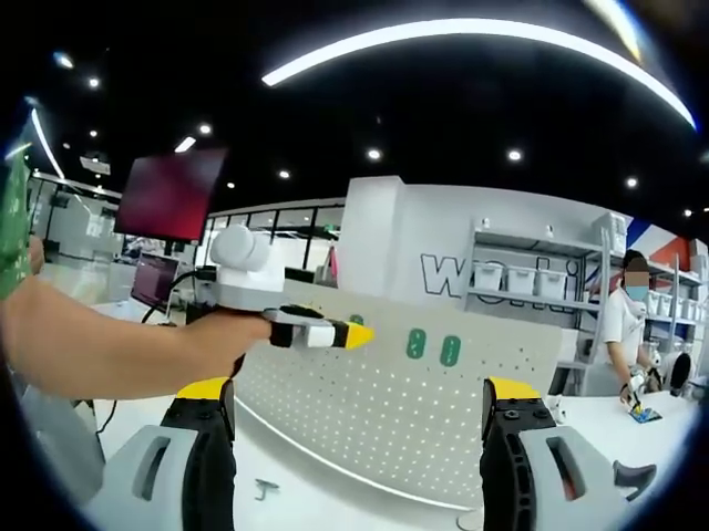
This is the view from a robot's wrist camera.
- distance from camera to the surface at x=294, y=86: 1988mm.
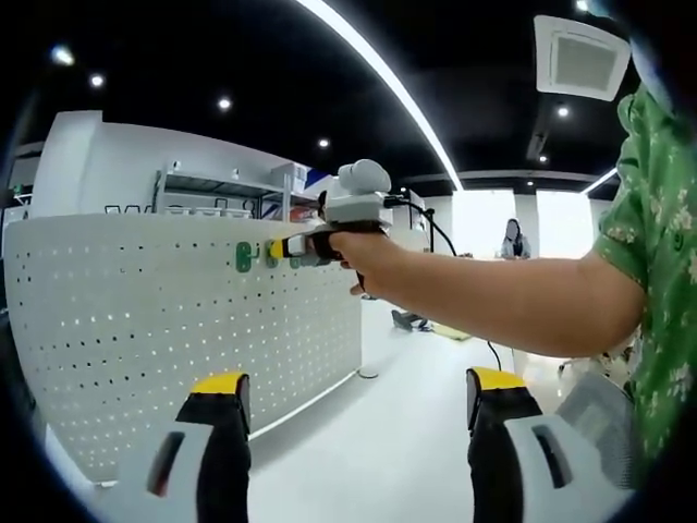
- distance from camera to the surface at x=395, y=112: 2609mm.
